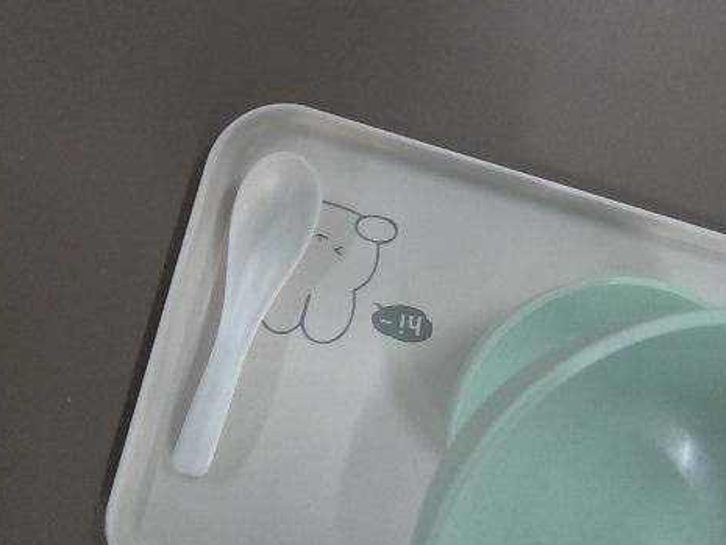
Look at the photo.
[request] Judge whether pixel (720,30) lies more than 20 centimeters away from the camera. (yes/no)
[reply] yes
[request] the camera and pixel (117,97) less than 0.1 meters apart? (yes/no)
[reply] no
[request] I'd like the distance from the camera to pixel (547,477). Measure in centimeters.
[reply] 19.8 centimeters
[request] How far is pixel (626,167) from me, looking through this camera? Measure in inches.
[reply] 13.3 inches
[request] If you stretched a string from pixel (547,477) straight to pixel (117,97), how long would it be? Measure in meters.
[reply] 0.234 meters
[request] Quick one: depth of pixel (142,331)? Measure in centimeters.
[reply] 32.3 centimeters
